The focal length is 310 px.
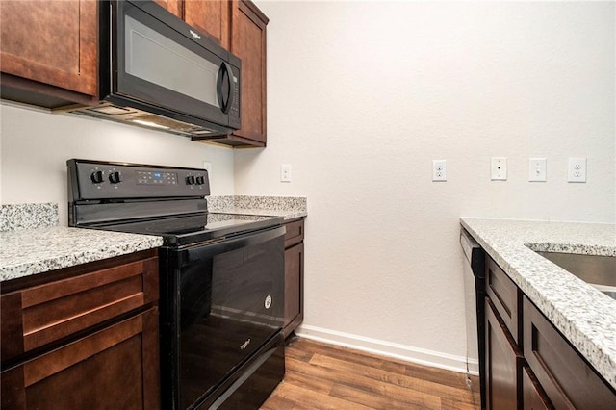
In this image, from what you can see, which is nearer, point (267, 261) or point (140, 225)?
point (140, 225)

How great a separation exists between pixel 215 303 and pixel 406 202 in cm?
123

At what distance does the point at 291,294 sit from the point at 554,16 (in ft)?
6.82

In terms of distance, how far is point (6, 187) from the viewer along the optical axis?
1117 mm

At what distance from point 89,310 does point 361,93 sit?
176 centimetres

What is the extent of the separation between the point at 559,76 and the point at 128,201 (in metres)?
2.20

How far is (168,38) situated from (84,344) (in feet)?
3.81

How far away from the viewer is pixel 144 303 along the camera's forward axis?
96 centimetres

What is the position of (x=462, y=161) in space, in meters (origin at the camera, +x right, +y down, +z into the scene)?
(0.87, -0.25, 1.76)

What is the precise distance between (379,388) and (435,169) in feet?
4.02

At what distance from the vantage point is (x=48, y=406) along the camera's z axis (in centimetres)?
73

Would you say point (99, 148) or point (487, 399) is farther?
point (99, 148)

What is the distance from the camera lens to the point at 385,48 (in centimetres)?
189

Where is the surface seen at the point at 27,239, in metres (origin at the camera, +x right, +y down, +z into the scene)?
(-0.86, 0.11, 0.96)

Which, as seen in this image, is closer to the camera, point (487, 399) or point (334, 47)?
point (487, 399)

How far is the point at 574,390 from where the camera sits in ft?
1.55

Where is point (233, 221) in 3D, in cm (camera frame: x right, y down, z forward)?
(-34, 8, 140)

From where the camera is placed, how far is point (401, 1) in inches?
72.7

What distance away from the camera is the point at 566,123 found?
1.58m

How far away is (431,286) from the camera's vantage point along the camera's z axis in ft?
6.03

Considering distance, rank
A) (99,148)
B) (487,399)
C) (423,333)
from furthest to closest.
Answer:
(423,333)
(99,148)
(487,399)

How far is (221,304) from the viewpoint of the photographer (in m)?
1.22

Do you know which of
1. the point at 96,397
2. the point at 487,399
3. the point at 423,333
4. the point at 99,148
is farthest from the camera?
the point at 423,333
